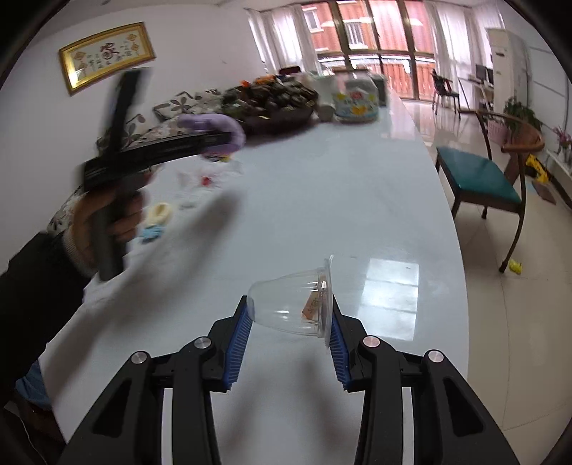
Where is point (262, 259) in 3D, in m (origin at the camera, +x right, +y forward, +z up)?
(-0.026, 0.224, -0.011)

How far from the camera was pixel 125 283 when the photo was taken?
25.3 cm

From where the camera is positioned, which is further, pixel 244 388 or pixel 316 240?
pixel 316 240

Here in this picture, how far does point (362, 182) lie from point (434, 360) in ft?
0.850

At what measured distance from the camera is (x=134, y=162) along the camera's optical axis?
134 mm

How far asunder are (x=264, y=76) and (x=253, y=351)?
3.949 m

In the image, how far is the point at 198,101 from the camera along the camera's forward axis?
1731 mm

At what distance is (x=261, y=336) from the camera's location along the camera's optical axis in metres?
0.169

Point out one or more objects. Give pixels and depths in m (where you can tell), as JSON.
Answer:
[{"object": "clear plastic cup", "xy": [293, 304]}, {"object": "purple hat", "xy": [214, 125], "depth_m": 0.202}, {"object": "cream ring", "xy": [159, 211]}, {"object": "teal seat", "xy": [479, 178]}]

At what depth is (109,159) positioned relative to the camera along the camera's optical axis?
0.390 ft

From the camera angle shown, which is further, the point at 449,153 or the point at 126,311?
the point at 449,153

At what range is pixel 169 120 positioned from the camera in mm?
1475

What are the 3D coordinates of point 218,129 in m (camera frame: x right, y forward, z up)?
(-0.077, 0.209, 0.132)

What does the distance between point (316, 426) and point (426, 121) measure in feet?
11.298

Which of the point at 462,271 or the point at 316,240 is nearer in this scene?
the point at 462,271

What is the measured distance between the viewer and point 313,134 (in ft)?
1.449

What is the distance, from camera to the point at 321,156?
35.7 cm
